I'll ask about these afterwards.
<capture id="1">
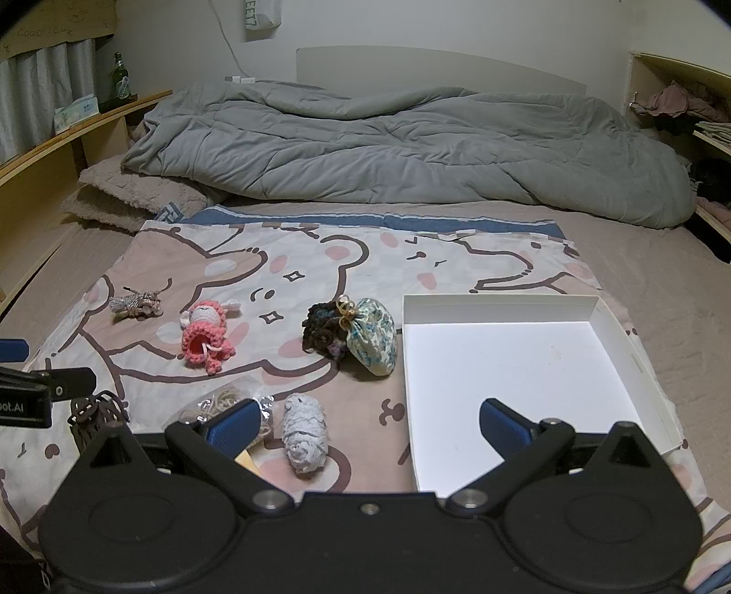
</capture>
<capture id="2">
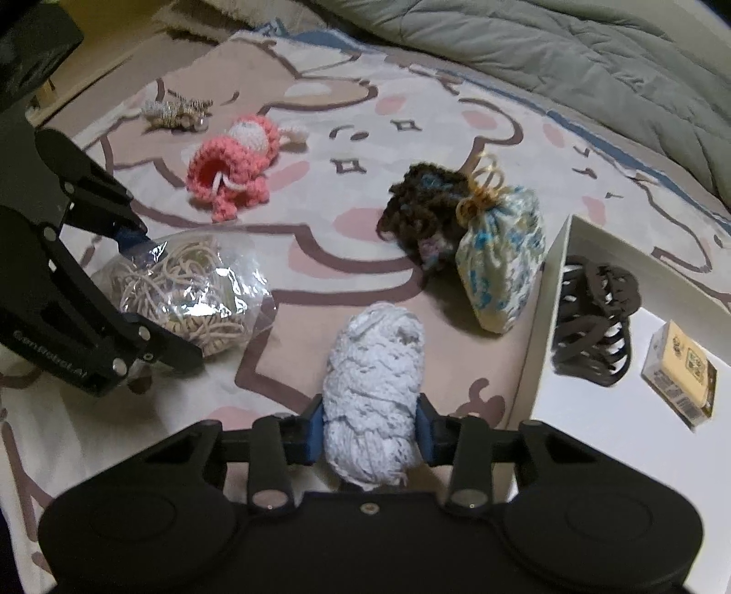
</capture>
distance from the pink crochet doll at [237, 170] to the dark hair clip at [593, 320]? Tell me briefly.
Approximately 10.6 inches.
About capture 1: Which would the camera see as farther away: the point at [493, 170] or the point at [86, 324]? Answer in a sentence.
The point at [493, 170] lies farther out.
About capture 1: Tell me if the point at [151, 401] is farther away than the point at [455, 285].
no
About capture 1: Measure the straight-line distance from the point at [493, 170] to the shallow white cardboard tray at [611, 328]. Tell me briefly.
Close to 21.7 inches.
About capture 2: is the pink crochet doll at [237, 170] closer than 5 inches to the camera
no
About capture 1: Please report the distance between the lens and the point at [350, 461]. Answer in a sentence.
The camera is 12.8 inches from the point at [350, 461].
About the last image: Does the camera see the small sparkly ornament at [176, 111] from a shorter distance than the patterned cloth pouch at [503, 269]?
no
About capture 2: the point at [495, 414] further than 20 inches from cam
no
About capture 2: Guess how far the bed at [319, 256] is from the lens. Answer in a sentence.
The bed at [319, 256] sits about 9.1 inches away.
